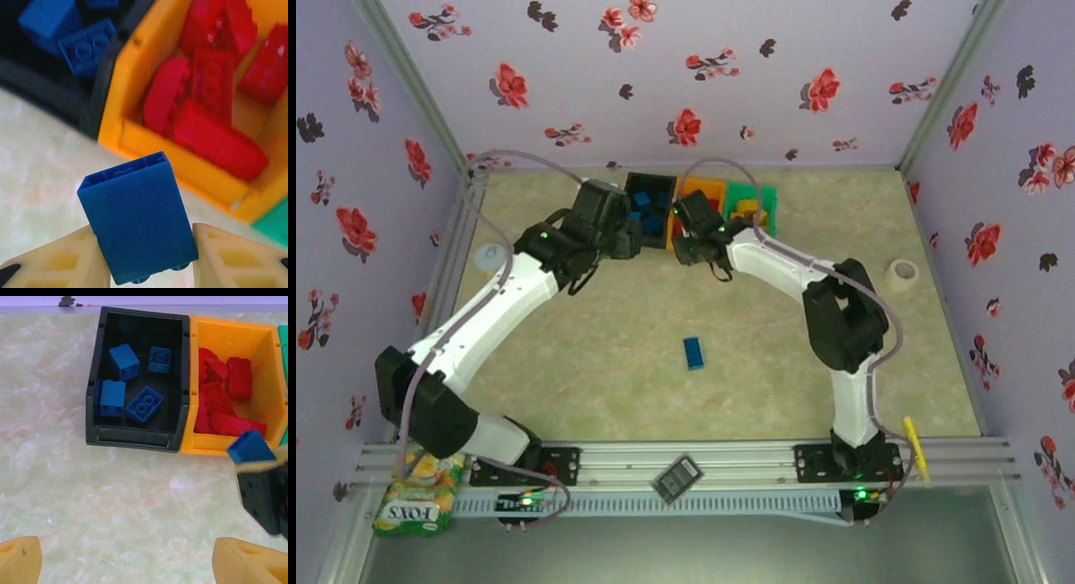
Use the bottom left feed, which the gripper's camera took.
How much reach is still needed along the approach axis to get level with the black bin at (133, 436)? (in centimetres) 22.7 centimetres
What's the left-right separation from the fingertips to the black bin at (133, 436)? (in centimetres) Right by 0.6 centimetres
